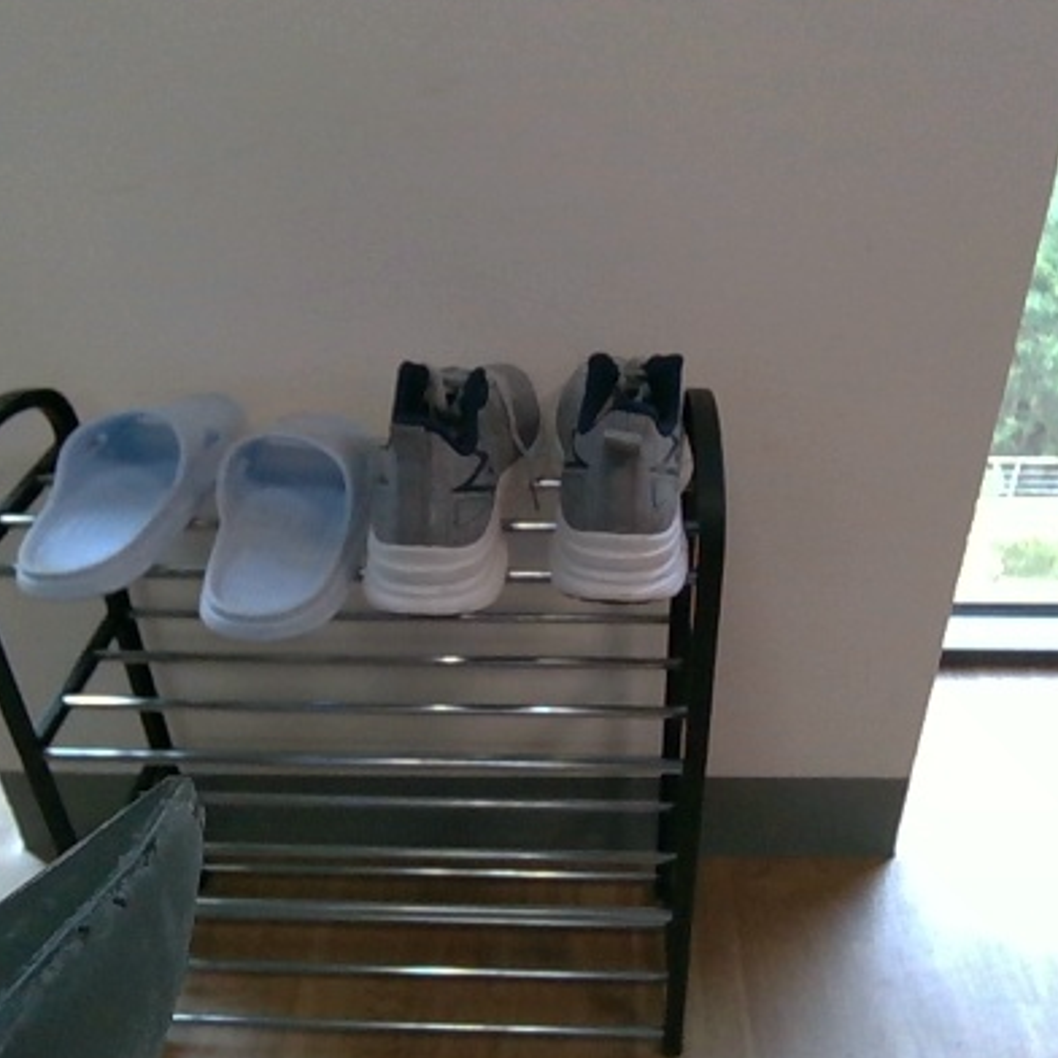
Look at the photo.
the shoe at [462, 430] span across - 6.8 cm
length of the shoe at [462, 430] - 14.7 cm
